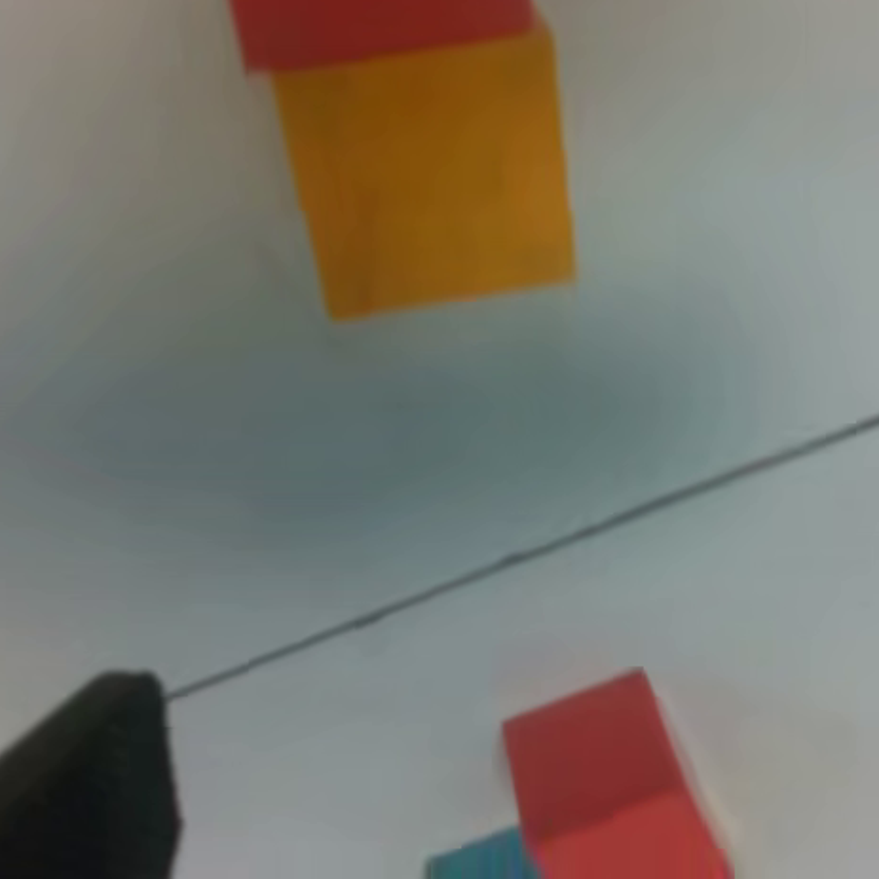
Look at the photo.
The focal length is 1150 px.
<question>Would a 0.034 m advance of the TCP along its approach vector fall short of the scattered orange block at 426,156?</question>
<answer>Yes</answer>
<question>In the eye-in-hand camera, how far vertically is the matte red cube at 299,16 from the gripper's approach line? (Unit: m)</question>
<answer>0.065 m up</answer>
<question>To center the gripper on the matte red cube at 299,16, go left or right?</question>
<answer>Left</answer>
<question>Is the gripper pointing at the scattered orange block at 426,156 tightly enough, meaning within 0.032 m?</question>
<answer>No</answer>
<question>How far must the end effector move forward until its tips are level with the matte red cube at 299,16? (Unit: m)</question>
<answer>0.063 m</answer>
